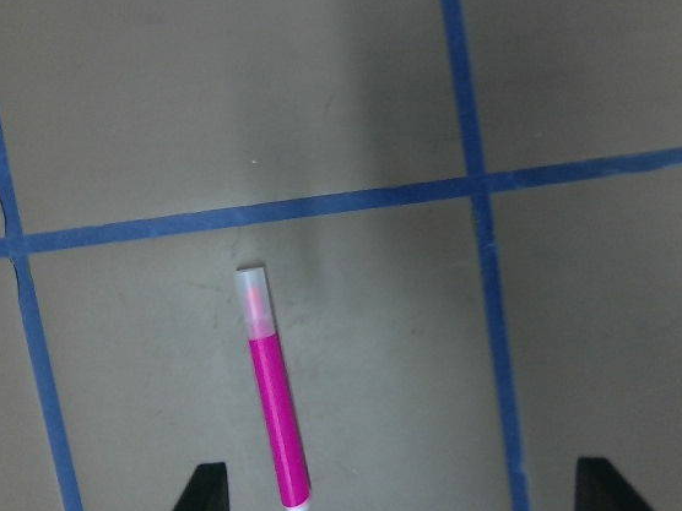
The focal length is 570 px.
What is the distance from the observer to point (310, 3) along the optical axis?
285 mm

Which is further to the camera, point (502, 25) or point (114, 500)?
point (114, 500)

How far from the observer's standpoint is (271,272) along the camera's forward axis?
0.297 meters

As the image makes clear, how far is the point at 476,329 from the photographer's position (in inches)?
11.79

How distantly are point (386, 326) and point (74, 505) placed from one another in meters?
0.198

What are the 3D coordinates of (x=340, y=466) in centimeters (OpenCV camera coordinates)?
(0.0, 11.5, 30.6)

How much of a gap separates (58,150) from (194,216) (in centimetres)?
7.5

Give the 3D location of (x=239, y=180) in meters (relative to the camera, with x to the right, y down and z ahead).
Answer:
(-0.052, -0.038, 0.293)

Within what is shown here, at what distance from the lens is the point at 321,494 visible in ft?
1.010

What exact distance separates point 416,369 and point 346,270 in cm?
6.5

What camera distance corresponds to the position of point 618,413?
0.303 meters

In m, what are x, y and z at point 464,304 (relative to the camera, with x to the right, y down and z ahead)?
(0.065, 0.026, 0.298)

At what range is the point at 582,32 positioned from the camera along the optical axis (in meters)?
0.286

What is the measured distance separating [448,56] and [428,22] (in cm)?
1.9

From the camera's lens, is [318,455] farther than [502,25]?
Yes

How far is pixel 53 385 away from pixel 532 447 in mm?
260

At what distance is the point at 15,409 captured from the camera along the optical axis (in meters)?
0.305

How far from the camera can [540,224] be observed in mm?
294

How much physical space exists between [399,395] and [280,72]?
0.178 m

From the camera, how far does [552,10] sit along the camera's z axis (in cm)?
28.5
